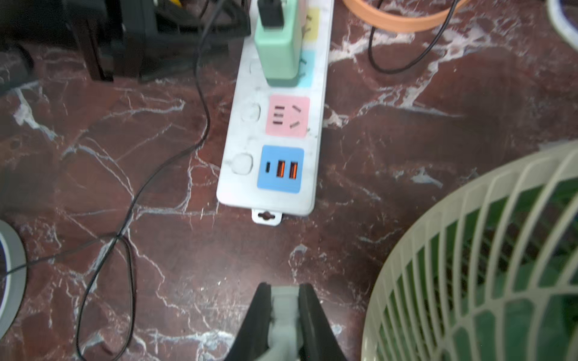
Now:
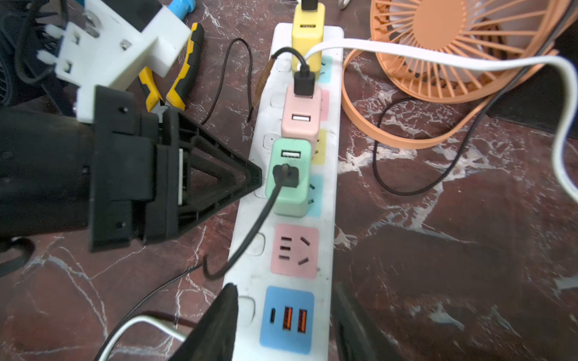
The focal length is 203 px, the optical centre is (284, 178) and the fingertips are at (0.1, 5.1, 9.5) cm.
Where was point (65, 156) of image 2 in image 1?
out of view
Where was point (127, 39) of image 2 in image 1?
out of view
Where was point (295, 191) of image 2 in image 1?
[281, 36]
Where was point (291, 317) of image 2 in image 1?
[283, 168]
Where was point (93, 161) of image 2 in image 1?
out of view
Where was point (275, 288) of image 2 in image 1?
[270, 146]
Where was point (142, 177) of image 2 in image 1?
out of view
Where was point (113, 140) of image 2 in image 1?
out of view
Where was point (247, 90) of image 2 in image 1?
out of view
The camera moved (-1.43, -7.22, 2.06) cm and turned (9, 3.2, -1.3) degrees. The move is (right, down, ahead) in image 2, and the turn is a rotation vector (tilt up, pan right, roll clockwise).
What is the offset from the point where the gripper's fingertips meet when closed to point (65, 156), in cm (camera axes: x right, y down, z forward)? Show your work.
In image 1: out of view, so can't triangulate
Depth: about 9.0 cm
Right of the camera = (x - centre x) * depth / focal length = (65 - 284) * 9.0 / 203 = -9.7 cm
Down from the camera = (y - centre y) * depth / focal length = (156 - 178) * 9.0 / 203 = -1.0 cm
Offset = (right, down, depth) - fingertips = (-9.7, -1.0, 9.0) - (0.1, 5.1, 9.5) = (-9.8, -6.1, -0.5) cm
Between the fingers? no
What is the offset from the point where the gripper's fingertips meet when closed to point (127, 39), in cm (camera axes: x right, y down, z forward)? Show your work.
In image 1: out of view, so can't triangulate
Depth: about 12.0 cm
Right of the camera: about -9.3 cm
Down from the camera: about -7.7 cm
Offset = (right, down, depth) - fingertips = (-9.3, -7.7, 12.0) - (0.1, 5.1, 9.5) = (-9.4, -12.8, 2.5) cm
Between the fingers? no
